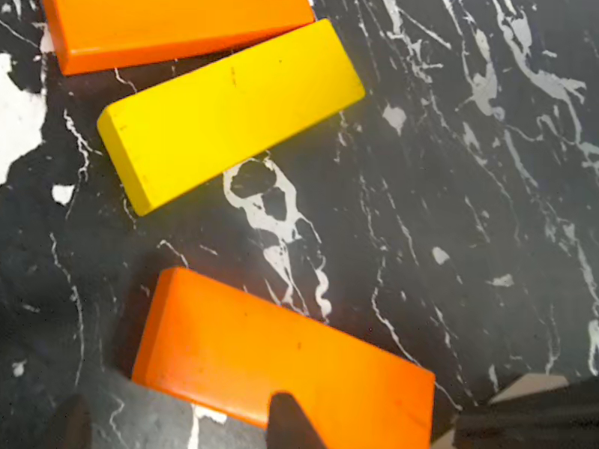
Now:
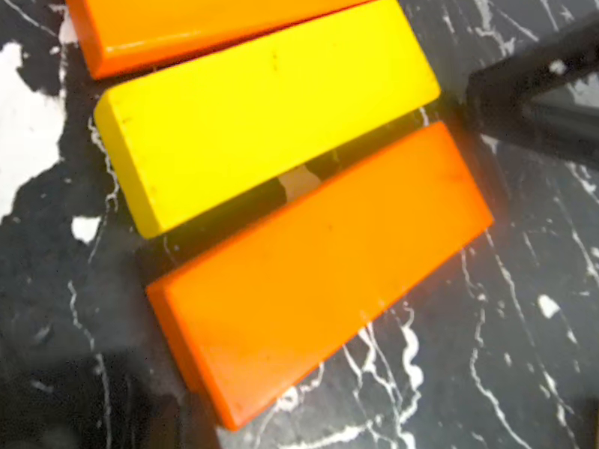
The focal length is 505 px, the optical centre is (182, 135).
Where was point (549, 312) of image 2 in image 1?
[441, 260]
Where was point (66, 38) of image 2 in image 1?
[45, 48]
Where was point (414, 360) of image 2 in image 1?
[325, 294]
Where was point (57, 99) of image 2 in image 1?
[39, 95]
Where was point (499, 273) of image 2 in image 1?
[399, 229]
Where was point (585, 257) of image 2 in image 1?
[475, 217]
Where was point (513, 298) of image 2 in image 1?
[410, 249]
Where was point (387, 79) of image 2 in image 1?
[301, 75]
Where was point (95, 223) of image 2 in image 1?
[70, 189]
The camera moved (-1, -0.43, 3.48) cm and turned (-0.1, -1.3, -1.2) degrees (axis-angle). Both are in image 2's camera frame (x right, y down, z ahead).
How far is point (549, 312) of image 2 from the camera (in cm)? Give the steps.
In image 1: (441, 260)
Lens distortion: small, but non-square pixels can throw off triangulation
Estimated depth ≈ 15.0 cm
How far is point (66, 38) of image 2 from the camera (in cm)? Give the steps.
In image 1: (45, 48)
Lens distortion: small, but non-square pixels can throw off triangulation
Estimated depth ≈ 11.9 cm
